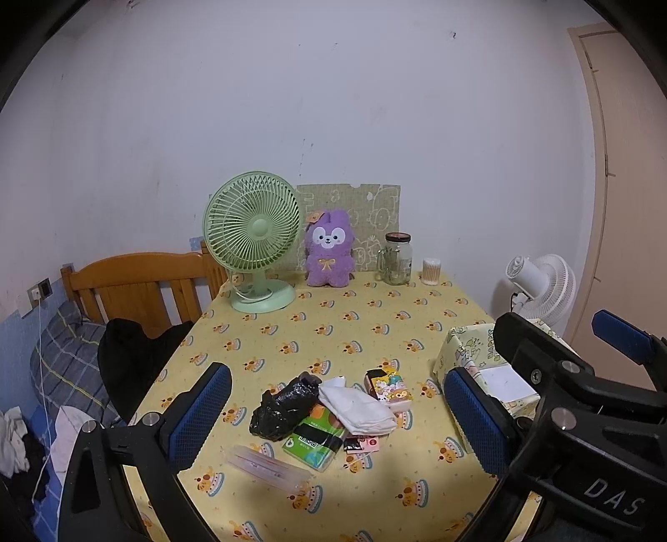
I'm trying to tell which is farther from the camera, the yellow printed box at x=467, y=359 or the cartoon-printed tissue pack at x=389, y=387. the cartoon-printed tissue pack
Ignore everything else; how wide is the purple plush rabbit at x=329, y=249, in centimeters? 13.4 cm
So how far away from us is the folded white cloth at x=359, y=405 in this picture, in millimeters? 284 mm
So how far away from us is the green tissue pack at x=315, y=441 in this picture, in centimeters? 25.6 cm
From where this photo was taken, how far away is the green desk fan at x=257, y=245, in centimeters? 49.5 cm
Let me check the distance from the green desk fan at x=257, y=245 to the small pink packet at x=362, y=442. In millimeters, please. 403 mm
